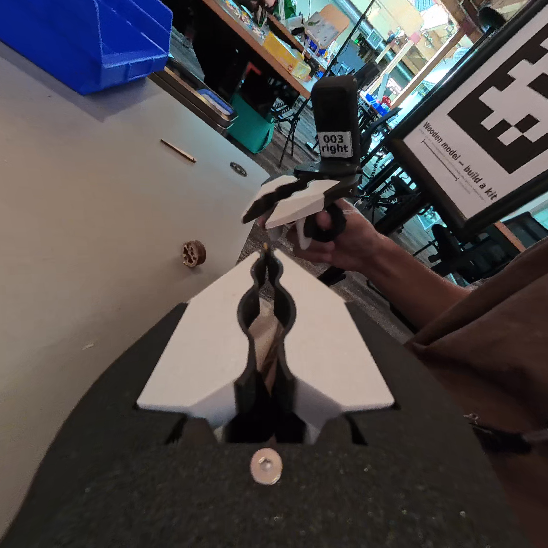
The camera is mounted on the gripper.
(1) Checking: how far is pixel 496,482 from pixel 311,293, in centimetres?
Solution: About 6.7 centimetres.
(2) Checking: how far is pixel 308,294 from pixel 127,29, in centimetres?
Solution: About 57.1 centimetres.
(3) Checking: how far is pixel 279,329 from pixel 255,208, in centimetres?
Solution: About 15.2 centimetres.
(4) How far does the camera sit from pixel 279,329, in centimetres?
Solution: About 32.1 centimetres.
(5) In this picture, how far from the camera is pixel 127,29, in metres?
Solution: About 0.433 metres.
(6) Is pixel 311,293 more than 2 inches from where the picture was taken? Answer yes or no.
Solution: Yes.
